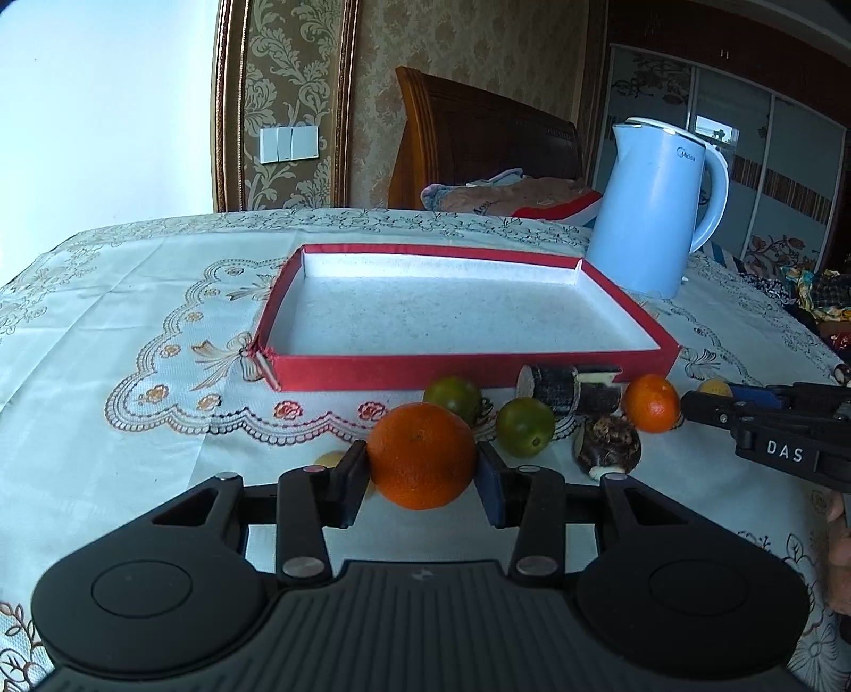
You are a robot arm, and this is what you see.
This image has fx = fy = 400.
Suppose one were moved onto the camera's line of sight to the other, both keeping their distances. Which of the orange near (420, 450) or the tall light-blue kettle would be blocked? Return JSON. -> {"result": "the tall light-blue kettle"}
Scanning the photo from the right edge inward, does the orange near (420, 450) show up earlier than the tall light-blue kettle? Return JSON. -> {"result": "no"}
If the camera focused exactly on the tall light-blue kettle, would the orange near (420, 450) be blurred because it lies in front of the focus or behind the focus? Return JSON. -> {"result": "in front of the focus"}
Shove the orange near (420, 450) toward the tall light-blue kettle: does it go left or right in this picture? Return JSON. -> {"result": "right"}
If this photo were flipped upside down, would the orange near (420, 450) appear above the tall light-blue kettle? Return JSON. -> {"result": "yes"}
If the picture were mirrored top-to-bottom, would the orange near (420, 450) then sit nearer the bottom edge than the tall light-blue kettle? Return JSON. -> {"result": "no"}
